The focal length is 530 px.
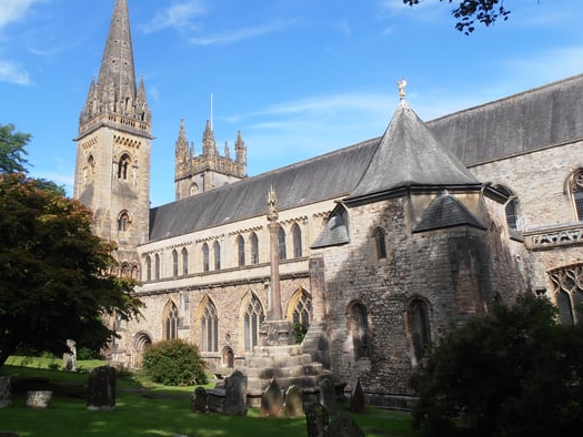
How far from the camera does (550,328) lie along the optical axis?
10697 mm

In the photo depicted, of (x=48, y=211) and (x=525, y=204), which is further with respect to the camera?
(x=525, y=204)

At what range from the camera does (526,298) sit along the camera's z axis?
11.9 meters

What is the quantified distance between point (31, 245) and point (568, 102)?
23389 mm

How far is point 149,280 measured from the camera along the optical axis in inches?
1585

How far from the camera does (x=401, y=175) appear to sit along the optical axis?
19.1m

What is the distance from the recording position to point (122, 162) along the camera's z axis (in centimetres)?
4274

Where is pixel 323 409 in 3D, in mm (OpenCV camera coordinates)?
(597, 3593, 10175)

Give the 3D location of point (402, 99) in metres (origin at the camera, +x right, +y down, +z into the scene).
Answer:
(4.41, -4.75, 21.23)

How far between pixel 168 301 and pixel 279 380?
71.0 feet

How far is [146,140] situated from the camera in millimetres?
43926

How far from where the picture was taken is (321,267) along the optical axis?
796 inches

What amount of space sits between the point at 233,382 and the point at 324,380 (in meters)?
2.46

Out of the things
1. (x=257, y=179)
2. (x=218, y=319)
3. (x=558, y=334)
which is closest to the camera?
(x=558, y=334)

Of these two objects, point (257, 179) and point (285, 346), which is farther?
point (257, 179)

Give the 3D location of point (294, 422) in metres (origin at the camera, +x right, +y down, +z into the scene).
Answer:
(0.07, 4.94, 13.14)

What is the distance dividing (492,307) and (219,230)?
25536 mm

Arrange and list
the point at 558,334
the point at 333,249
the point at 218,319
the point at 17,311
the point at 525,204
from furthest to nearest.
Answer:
1. the point at 218,319
2. the point at 525,204
3. the point at 333,249
4. the point at 17,311
5. the point at 558,334

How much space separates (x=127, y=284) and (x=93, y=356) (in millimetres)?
20927

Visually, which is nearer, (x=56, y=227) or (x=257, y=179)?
(x=56, y=227)

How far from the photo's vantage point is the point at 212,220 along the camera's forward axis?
37736 mm

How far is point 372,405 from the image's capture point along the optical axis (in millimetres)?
17550

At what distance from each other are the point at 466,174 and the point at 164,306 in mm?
23691
